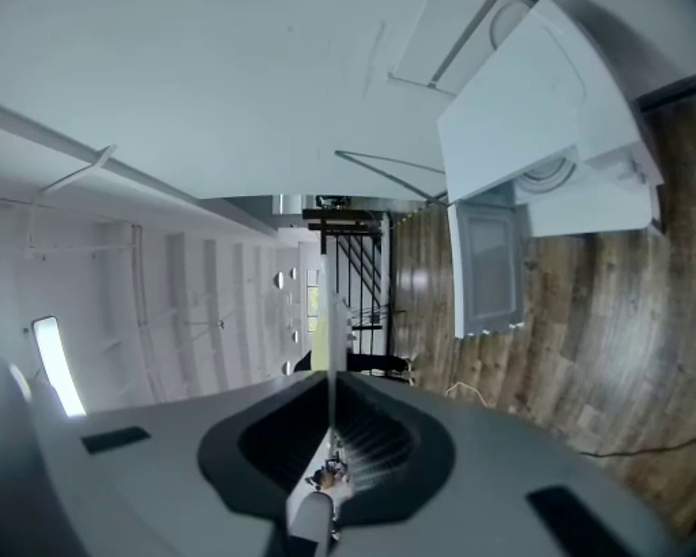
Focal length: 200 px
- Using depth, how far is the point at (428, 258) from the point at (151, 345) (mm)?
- 3900 millimetres
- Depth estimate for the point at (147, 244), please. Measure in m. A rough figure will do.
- 2.20 metres
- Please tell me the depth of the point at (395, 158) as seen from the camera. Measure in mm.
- 977 millimetres
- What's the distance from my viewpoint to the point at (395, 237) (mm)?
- 2735 millimetres
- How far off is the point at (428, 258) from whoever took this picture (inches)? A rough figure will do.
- 76 inches
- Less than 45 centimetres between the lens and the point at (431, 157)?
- no
